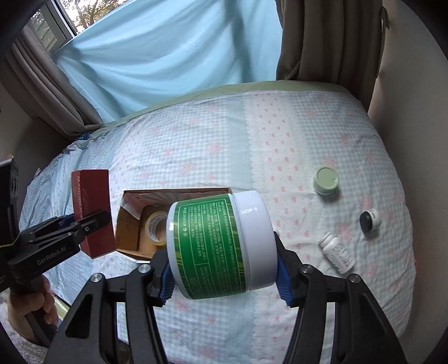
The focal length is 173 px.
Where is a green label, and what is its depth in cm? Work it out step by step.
Position in the image: (216, 246)
Opposite edges: (175, 252), (240, 242)
Size in the image = √((240 − 175)² + (252 − 242)²) = 66 px
Actual size ≈ 3.3 cm
Depth = focal length × actual size / size in the image = 173 × 3.3 / 66 = 8.7 cm
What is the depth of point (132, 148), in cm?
63.5
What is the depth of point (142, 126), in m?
0.673
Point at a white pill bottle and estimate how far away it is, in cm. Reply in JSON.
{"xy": [337, 253], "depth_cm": 29.7}
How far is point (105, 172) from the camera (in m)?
0.187
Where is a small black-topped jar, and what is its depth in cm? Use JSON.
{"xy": [369, 220], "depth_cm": 29.2}
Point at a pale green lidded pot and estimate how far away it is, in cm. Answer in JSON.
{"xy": [326, 180], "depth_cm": 36.8}
